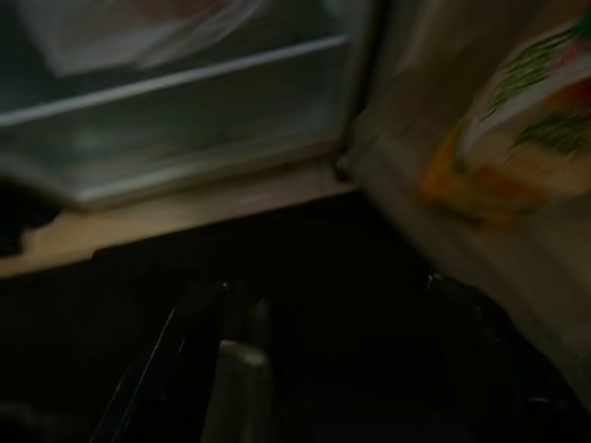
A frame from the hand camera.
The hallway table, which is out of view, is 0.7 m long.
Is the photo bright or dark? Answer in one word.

Dark

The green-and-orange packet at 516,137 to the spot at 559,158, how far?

The vector from the green-and-orange packet at 516,137 to the spot at 559,158 has a length of 1.0 inches.

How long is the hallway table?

The hallway table is 0.7 m long.

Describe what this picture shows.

A dim, blurry view past dark gripper fingers shows what looks like an open fridge, with a pale plastic bag on a shelf and a colourful packet on the right.

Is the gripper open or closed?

The gripper looks open, with its two fingers apart.

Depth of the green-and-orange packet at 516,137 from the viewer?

The camera is separated from the green-and-orange packet at 516,137 by 7.3 inches.

